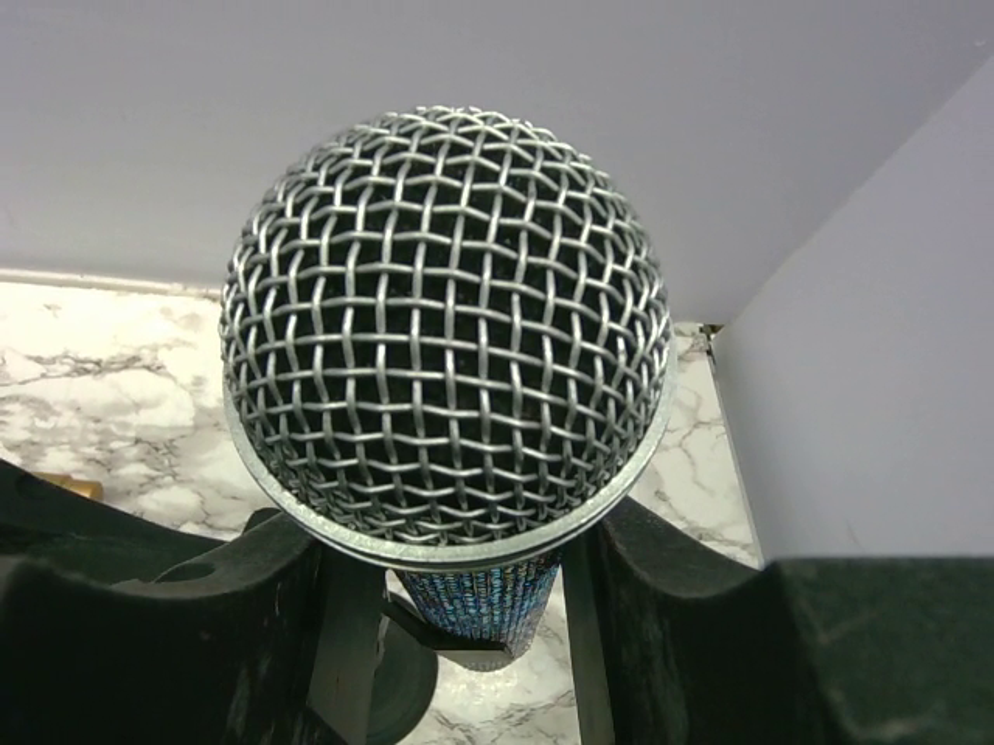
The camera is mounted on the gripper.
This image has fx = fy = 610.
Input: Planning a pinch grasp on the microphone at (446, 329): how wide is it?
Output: 5.8 cm
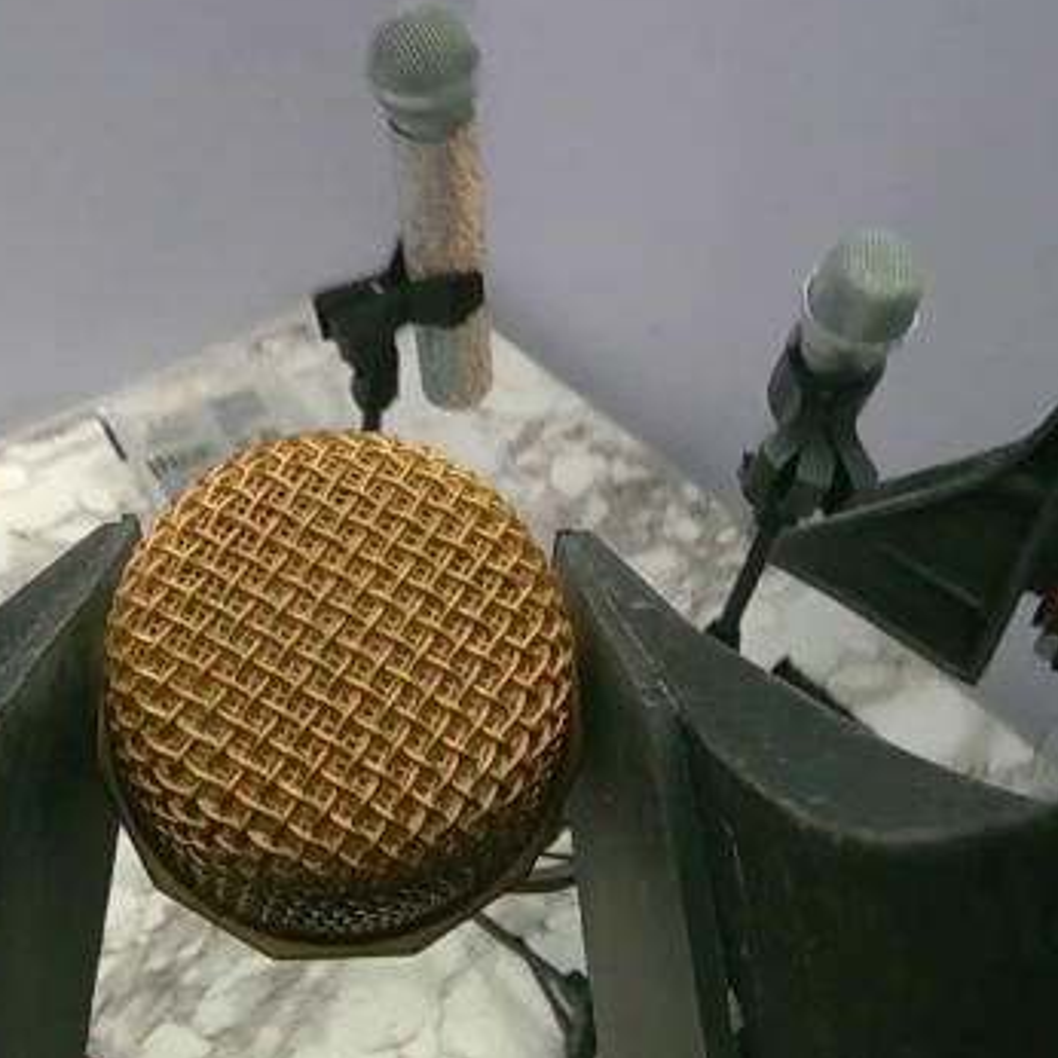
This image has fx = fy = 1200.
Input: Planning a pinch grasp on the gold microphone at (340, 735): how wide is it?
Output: 4.6 cm
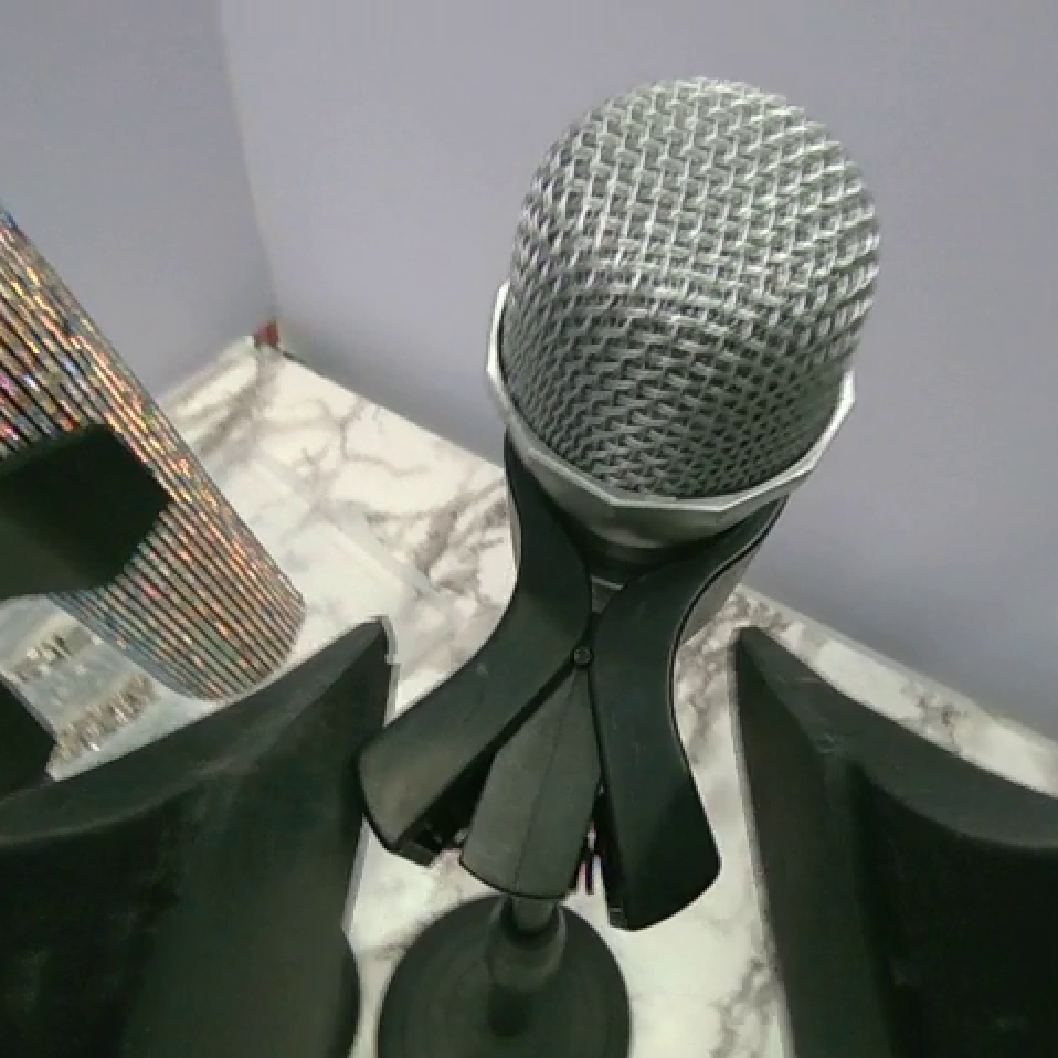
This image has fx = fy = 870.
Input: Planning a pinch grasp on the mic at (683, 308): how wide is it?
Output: 3.9 cm
